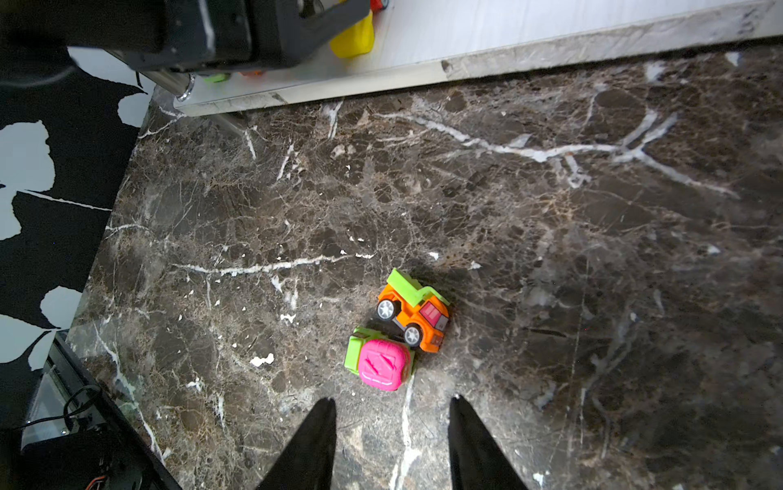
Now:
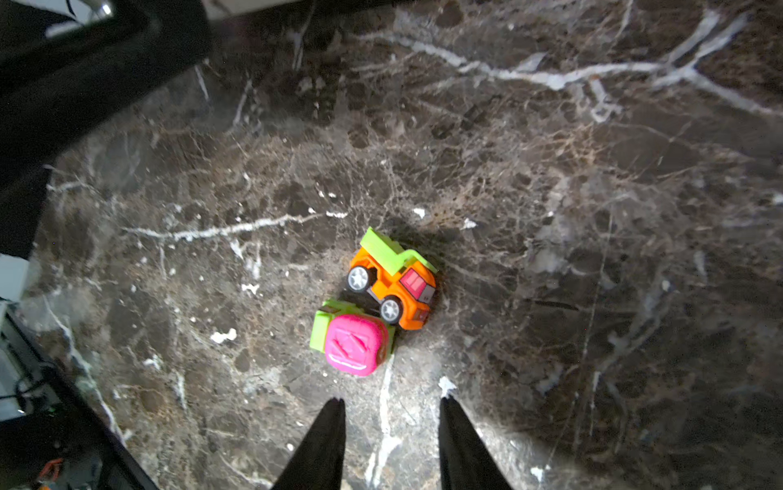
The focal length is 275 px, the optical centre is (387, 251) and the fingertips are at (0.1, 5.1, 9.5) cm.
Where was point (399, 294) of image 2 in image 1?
[419, 322]
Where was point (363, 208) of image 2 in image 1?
[387, 251]
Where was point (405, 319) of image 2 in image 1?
[425, 343]
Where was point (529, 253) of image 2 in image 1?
[524, 290]
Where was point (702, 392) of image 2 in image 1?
[668, 404]
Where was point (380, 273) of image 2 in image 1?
[403, 305]
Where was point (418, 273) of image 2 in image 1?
[434, 305]
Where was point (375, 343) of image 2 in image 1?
[400, 362]
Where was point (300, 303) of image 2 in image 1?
[332, 330]
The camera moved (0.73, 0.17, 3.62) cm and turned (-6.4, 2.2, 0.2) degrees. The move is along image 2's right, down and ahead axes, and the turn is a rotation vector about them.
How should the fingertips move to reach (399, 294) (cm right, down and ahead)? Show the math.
In image 1: (419, 322)
Lens distortion: small
Corrected for the turn = (419, 322) rotated by (6.4, -2.2, -0.2) degrees = (408, 290)
Disparity in x = 408 - 399 = 9 px, too small to triangulate
Depth ≈ 13.0 cm
Right of the camera = (x - centre x) × depth / focal length = (399 - 387) × 13.0 / 275 = 0.6 cm
Down from the camera = (y - centre y) × depth / focal length = (294 - 251) × 13.0 / 275 = 2.0 cm
From the fingertips = (right, down, depth) - fingertips = (0.6, 2.0, 13.0) - (0.1, 5.1, 9.5) = (0.5, -3.1, 3.5) cm
Between the fingers? no
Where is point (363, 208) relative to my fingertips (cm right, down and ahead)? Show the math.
In image 1: (387, 251)
Lens distortion: small
Corrected for the turn = (387, 251) rotated by (6.4, -2.2, -0.2) degrees = (376, 220)
Disparity in x = 376 - 363 = 13 px
Pixels from centre = 376 - 387 = -11 px
Depth = (focal length × move right - pixels from centre × move ahead) / disparity = (275 × 0.73 - (-11) × 3.62) / 13 = (200.75 - (-39.82)) / 13 = 240.57 / 13 = 18.5 cm
Right of the camera ≈ -1.6 cm
Down from the camera ≈ -2.7 cm
From the fingertips = (right, down, depth) - fingertips = (-1.6, -2.7, 18.5) - (0.1, 5.1, 9.5) = (-1.7, -7.8, 9.0) cm
Between the fingers? no
